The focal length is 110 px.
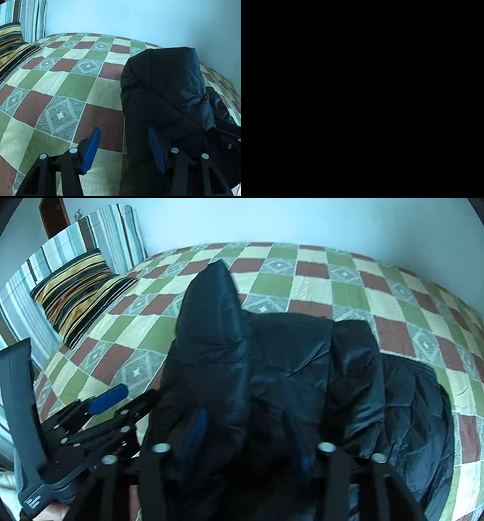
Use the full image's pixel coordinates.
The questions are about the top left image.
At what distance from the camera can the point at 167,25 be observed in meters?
0.593

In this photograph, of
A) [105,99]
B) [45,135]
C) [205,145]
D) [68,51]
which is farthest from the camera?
[68,51]

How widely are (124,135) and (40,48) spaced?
67.3 centimetres

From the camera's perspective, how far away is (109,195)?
12.5cm

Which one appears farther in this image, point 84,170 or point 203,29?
point 203,29

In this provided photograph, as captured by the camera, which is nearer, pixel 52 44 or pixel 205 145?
pixel 205 145

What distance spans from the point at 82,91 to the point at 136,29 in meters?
0.639

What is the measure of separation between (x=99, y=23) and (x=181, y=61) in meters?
0.764

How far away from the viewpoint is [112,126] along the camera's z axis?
8.99 inches

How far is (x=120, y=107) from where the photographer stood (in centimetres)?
27.1

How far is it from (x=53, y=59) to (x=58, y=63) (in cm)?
5.8

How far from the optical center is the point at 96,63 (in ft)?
1.301

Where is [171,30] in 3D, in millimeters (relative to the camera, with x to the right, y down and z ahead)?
(364, -496, 612)

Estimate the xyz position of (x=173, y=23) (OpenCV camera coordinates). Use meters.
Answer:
(0.372, -0.540, 0.571)

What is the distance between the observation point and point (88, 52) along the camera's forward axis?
46.0 cm

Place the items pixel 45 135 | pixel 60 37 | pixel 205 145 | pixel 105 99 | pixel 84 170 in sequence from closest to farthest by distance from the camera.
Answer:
1. pixel 84 170
2. pixel 205 145
3. pixel 45 135
4. pixel 105 99
5. pixel 60 37

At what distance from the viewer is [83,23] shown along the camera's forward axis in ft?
2.160

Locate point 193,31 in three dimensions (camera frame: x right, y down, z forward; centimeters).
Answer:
(54.4, -51.3, 56.5)

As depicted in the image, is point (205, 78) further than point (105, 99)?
Yes

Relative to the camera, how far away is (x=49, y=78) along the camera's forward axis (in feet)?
0.996

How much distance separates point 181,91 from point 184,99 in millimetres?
12

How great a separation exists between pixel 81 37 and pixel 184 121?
0.744 m

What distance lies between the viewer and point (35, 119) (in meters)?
0.197
